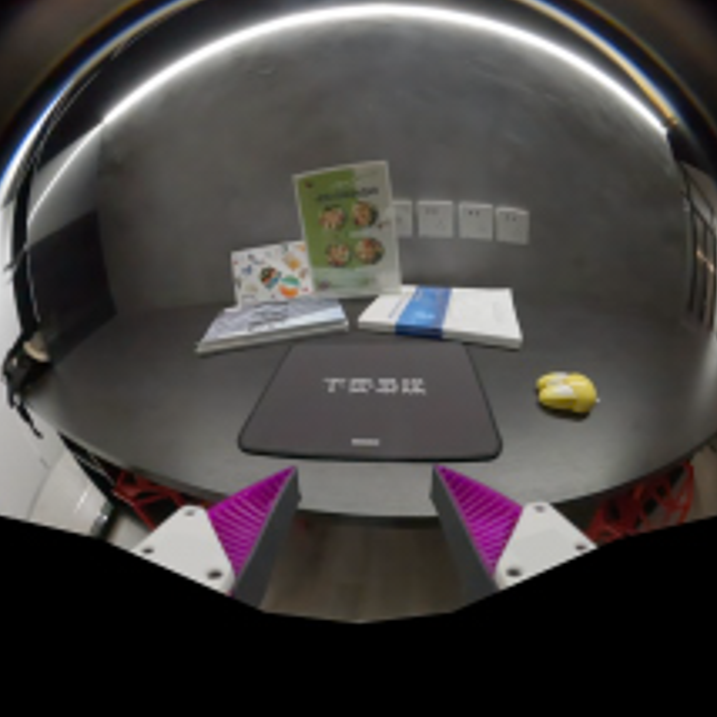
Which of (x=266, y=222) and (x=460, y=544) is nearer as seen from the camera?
(x=460, y=544)

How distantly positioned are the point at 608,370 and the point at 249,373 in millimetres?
621

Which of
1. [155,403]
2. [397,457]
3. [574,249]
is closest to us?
[397,457]

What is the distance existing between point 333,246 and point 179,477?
0.56 meters

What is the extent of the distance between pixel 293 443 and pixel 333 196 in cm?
52.1

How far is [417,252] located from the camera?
685 mm

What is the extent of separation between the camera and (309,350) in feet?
1.60

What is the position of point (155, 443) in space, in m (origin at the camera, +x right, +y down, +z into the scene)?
(-0.265, 0.112, 0.303)

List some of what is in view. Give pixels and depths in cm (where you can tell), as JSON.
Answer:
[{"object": "upright green-and-white leaflet", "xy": [346, 219], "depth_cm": 59.6}, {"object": "small yellow mouse", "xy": [567, 393], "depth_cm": 30.4}, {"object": "dark table", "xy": [152, 386], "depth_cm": 42.0}, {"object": "white-and-blue box", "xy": [440, 309], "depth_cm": 55.7}, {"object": "flat booklet", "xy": [273, 323]}]

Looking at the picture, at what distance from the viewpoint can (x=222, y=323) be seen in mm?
607

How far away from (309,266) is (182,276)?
45.5 cm

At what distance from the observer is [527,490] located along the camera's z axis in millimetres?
227

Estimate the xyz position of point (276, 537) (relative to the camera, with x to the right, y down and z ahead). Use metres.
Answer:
(-0.034, 0.075, 0.102)

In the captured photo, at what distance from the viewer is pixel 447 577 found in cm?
87.2

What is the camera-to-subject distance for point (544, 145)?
474 mm

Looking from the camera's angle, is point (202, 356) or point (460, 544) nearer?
point (460, 544)

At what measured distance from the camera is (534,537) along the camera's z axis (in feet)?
0.22

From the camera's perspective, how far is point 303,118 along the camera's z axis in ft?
1.75
